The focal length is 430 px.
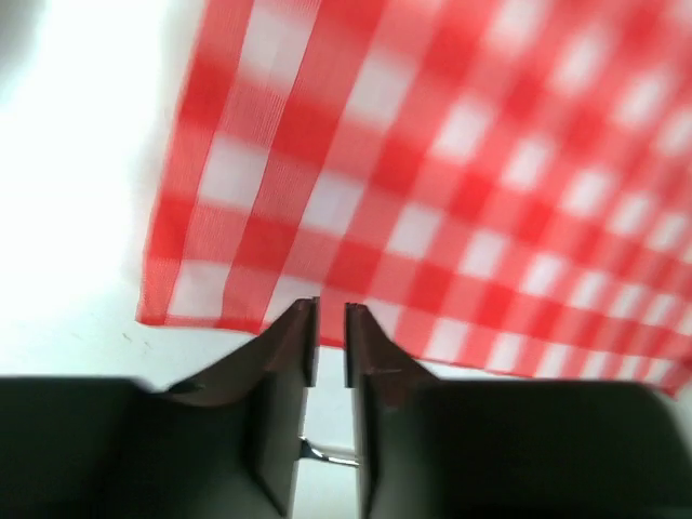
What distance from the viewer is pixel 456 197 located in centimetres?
26.6

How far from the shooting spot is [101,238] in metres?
0.21

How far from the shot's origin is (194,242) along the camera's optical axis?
21.7 centimetres

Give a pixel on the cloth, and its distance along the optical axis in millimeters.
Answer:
(454, 162), 256 millimeters

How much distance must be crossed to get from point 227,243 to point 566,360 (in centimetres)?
29.4

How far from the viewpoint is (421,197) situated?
0.26 meters

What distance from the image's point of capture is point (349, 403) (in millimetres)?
318

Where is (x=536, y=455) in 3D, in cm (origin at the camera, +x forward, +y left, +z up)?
(3.1, -1.4, -1.4)

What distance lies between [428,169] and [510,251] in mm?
92

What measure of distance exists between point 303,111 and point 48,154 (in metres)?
0.12

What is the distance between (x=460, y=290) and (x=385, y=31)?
0.550 ft

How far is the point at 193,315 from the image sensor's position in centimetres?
23.2

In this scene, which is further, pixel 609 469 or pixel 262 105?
pixel 262 105

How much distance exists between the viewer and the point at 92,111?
0.630ft

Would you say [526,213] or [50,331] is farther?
[526,213]

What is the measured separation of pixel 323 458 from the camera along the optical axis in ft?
1.10

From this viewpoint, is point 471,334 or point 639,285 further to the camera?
point 639,285

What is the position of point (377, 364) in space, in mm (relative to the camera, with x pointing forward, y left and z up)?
(91, -7, -22)
